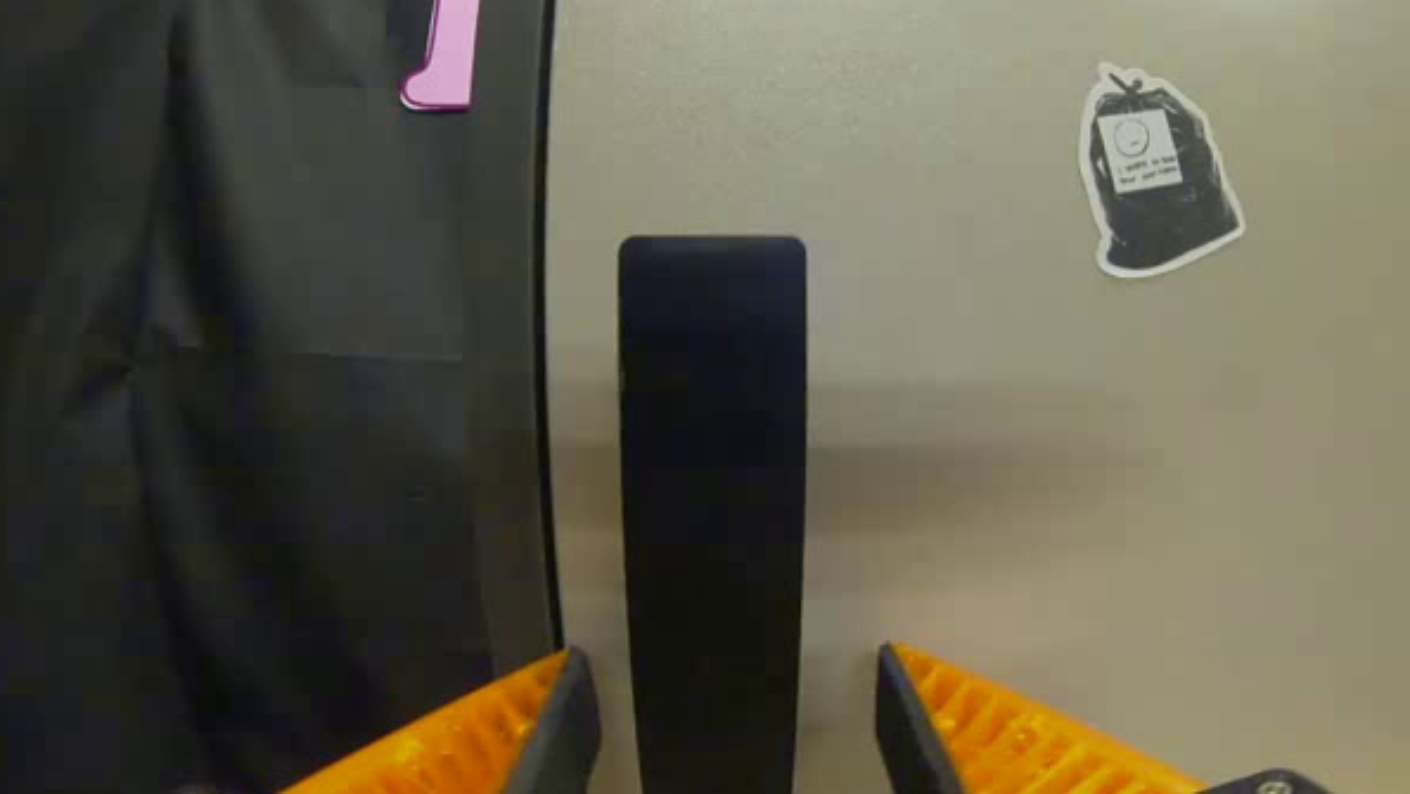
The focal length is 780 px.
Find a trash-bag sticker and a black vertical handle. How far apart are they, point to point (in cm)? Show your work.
Trash-bag sticker: at (1157, 171), depth ≈ 14.9 cm
Black vertical handle: at (714, 536), depth ≈ 13.8 cm
Difference in the image plane ≈ 12.6 cm
Depth difference = 14.9 - 13.8 = 1.1 cm
Distance = sqrt(difference in the image plane^2 + depth difference^2) = sqrt(12.6^2 + 1.1^2) = 12.6 cm
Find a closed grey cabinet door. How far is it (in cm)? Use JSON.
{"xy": [1060, 439], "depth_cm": 15.0}
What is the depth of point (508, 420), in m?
0.147
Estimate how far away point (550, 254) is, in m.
0.146
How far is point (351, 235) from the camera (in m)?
0.808
